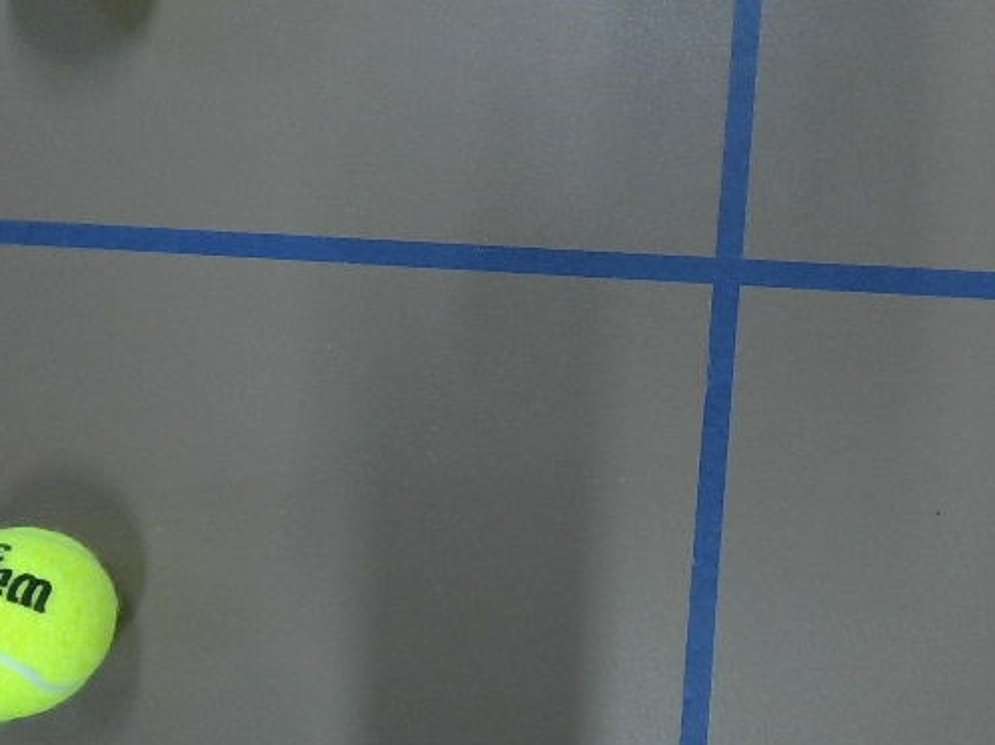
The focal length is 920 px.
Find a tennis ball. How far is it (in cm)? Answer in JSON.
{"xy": [16, 608], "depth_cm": 31.6}
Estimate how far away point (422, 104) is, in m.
0.365
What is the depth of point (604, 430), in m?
0.354
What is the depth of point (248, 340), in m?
0.370
